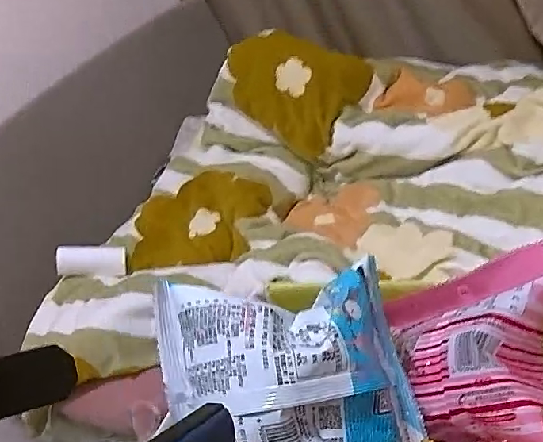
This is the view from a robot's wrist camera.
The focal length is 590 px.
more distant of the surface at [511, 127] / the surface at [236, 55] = the surface at [236, 55]
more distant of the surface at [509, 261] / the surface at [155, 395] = the surface at [155, 395]
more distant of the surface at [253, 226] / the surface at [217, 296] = the surface at [253, 226]
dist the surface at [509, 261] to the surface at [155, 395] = 65.8 centimetres
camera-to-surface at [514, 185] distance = 87.8 centimetres
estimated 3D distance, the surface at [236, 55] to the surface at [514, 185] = 64.6 centimetres
